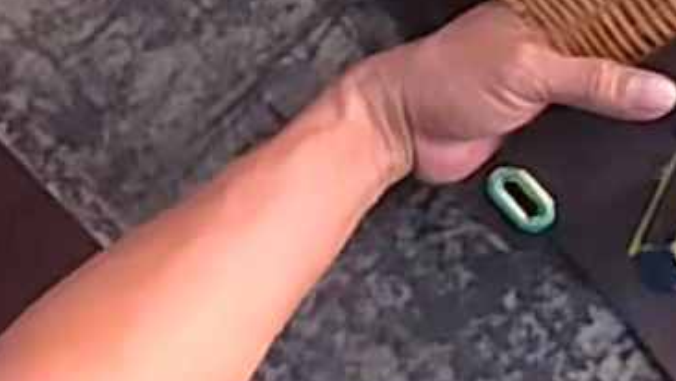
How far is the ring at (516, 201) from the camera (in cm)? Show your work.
Endpoints: (492, 169), (548, 230)
True span ≈ 3.5 cm
Span in the image = √((548 − 492)² + (230 − 169)²) = 83 px
Focal length ≈ 1190 px
Depth = focal length × true span ÷ span in the image = 1190 × 3.5 ÷ 83 = 50.2 cm
